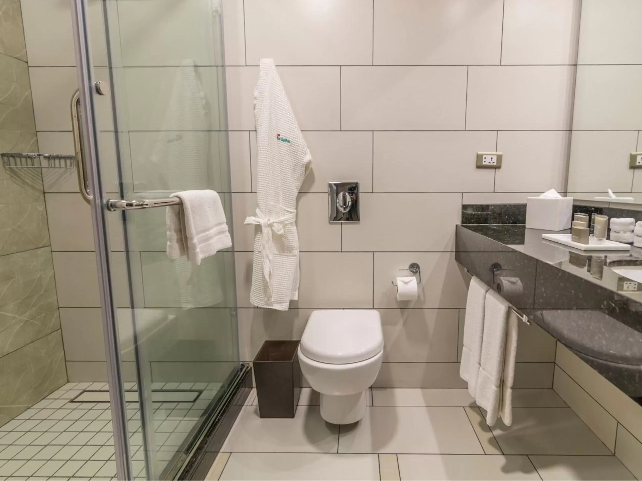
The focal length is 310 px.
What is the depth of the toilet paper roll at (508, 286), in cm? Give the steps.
Endpoints: (496, 285), (523, 286)
True size ≈ 9.3 cm
Size in pixels = sqrt((523 - 496)^2 + (286 - 285)^2) = 27 px
Distance from the camera = focal length * true size / size in pixels = 310 * 9.3 / 27 = 106.8 cm
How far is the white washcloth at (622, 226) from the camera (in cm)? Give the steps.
Endpoints: (609, 225), (635, 225)
True size ≈ 9.5 cm
Size in pixels = 635 - 609 = 26 px
Distance from the camera = focal length * true size / size in pixels = 310 * 9.5 / 26 = 113.3 cm
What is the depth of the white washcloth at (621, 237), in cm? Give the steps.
Endpoints: (609, 236), (633, 237)
True size ≈ 9.0 cm
Size in pixels = sqrt((633 - 609)^2 + (237 - 236)^2) = 24 px
Distance from the camera = focal length * true size / size in pixels = 310 * 9.0 / 24 = 116.2 cm
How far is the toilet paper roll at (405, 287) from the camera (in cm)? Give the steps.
Endpoints: (407, 276), (407, 301)
True size ≈ 12.8 cm
Size in pixels = 301 - 276 = 25 px
Distance from the camera = focal length * true size / size in pixels = 310 * 12.8 / 25 = 158.7 cm
